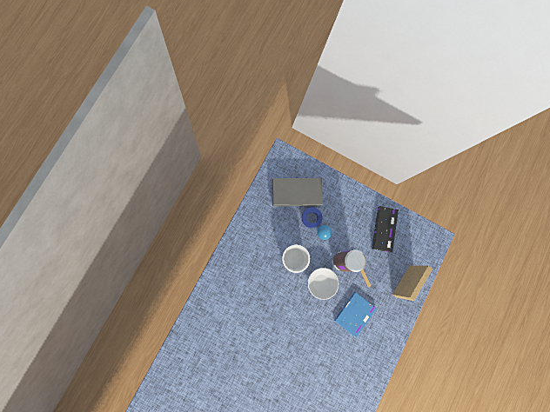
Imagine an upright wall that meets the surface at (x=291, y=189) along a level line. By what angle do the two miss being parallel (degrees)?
about 90°
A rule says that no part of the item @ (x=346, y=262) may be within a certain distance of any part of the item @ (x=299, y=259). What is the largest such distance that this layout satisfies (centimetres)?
about 7 cm
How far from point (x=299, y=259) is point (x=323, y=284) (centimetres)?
about 9 cm
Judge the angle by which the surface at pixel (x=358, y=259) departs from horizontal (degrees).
about 0°
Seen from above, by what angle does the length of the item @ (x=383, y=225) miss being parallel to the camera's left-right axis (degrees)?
about 79°
